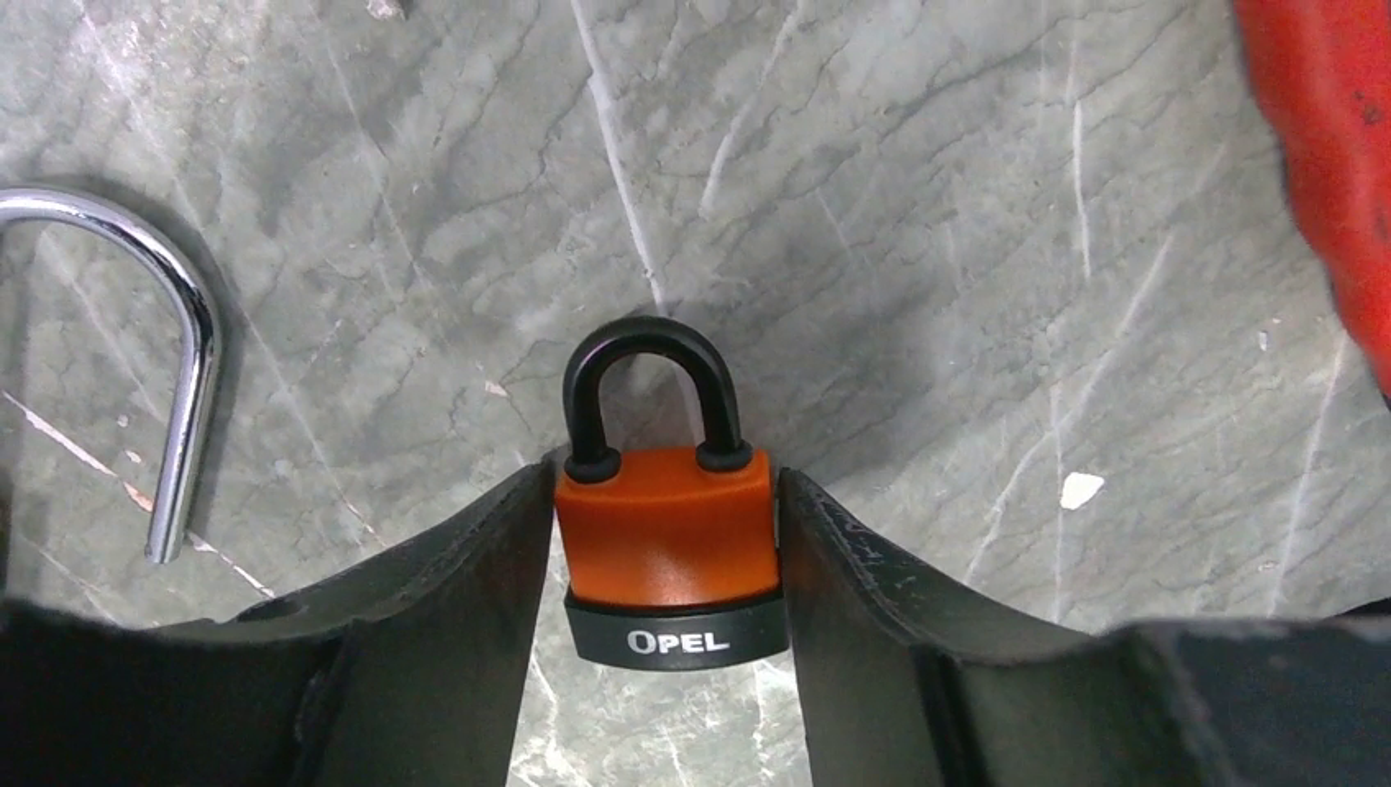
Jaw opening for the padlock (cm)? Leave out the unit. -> 4.1
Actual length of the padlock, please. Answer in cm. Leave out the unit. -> 7.0
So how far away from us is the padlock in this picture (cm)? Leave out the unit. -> 13.1
